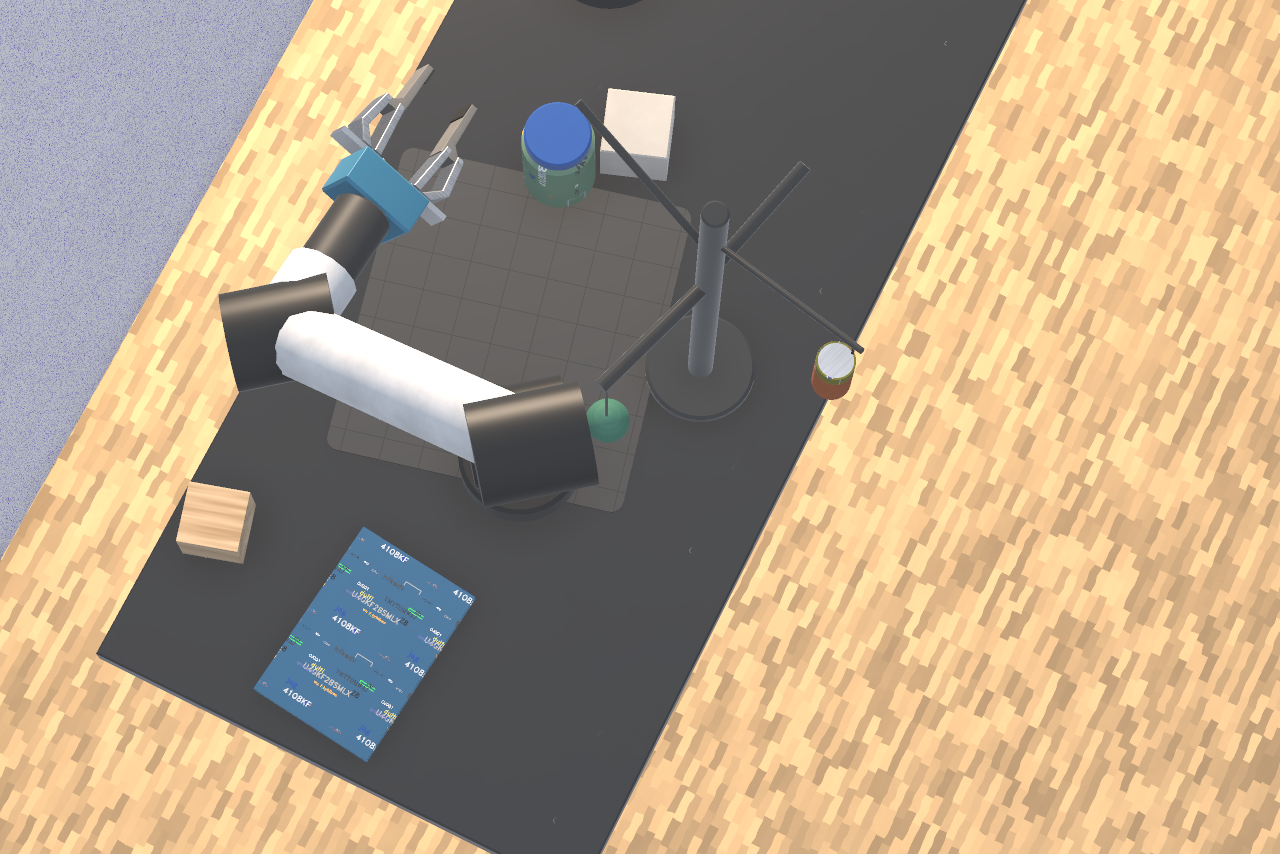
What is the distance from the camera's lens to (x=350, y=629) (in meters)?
3.056

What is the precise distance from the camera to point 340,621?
305.8 cm

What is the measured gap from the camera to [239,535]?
3037 millimetres

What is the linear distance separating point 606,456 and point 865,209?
35.0 centimetres

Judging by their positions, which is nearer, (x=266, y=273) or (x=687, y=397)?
(x=687, y=397)

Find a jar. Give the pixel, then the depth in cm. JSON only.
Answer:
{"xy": [558, 155], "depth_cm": 306.4}

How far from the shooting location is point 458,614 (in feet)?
10.042

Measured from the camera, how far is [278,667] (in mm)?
3046

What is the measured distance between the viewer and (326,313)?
9.345 ft

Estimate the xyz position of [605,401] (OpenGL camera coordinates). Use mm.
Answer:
(-30, 22, -2897)

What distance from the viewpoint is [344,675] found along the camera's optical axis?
3045mm

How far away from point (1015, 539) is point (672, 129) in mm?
1005

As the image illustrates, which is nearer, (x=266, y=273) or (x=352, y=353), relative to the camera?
(x=352, y=353)

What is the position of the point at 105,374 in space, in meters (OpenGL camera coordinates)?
(-0.651, 0.064, -4.031)

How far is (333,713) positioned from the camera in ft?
9.959

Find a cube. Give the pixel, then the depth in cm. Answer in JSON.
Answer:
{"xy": [638, 132], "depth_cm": 312.8}

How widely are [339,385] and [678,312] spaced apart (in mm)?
299

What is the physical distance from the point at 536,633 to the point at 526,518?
0.107m

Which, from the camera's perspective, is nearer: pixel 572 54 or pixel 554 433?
pixel 554 433
